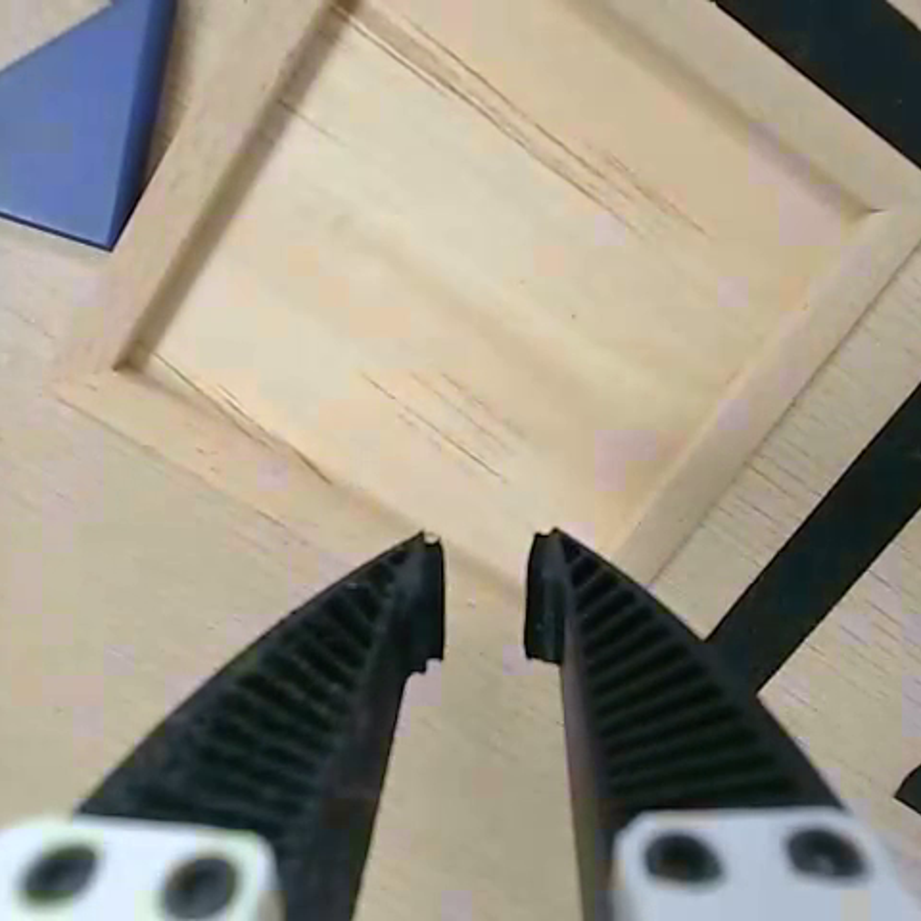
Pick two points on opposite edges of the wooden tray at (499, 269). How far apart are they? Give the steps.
True span ≈ 12.4 cm
Edges: (198, 106), (782, 412)
Span in pixels = sqrt((782 - 198)^2 + (412 - 106)^2) = 659 px
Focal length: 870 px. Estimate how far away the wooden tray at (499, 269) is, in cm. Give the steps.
Depth = focal length * true span / span in pixels = 870 * 12.4 / 659 = 16.4 cm
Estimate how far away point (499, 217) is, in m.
0.165
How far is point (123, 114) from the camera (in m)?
0.152
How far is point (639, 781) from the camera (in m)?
0.086
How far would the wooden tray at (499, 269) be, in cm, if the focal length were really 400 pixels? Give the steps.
Depth = focal length * true span / span in pixels = 400 * 12.4 / 659 = 7.5 cm
